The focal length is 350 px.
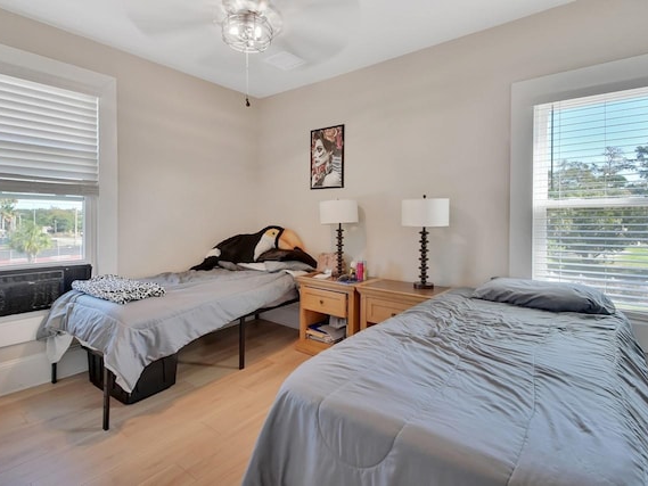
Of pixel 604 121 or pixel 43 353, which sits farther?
pixel 43 353

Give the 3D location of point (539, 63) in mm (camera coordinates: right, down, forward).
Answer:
(1477, -1234, 2377)

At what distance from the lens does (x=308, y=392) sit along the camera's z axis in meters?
1.06

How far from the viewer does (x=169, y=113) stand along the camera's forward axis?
10.9 ft

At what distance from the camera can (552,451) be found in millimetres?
753

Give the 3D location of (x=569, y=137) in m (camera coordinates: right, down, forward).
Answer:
(1.62, -0.70, 2.28)

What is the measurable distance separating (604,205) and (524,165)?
1.75ft

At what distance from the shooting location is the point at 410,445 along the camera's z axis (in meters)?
0.83

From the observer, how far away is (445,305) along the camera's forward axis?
77.4 inches

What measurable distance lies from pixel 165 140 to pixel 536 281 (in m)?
3.25

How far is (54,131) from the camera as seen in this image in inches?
103

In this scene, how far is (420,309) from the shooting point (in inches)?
75.4

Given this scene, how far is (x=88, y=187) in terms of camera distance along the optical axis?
2.76m

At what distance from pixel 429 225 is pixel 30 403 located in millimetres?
2912

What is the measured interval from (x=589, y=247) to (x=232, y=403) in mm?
2534

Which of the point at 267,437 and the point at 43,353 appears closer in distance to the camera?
the point at 267,437

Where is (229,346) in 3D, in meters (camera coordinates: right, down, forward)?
(-0.89, 0.98, 3.32)

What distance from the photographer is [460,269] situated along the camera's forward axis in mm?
2735

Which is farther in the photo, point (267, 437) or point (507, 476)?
point (267, 437)

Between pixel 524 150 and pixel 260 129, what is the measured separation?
284cm

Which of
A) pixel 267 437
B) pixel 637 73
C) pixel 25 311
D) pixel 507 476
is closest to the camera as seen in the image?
pixel 507 476

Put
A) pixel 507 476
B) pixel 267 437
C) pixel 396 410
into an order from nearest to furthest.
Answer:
pixel 507 476
pixel 396 410
pixel 267 437

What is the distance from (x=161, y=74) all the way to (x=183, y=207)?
1.22 metres
